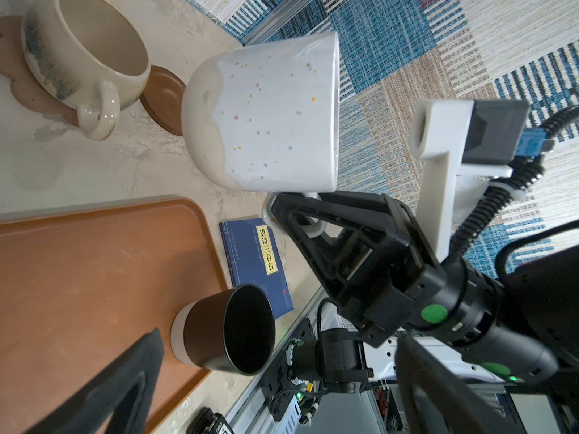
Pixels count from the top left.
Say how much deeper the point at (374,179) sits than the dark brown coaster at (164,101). 28.8 centimetres
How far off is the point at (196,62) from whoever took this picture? 49.0 centimetres
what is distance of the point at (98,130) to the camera 22.3 centimetres
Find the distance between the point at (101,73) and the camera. 21.5 centimetres
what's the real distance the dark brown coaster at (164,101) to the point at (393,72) 53.4 centimetres
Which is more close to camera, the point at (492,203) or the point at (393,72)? The point at (492,203)
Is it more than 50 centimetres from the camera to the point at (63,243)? No
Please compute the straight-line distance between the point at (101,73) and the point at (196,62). 32.8 centimetres
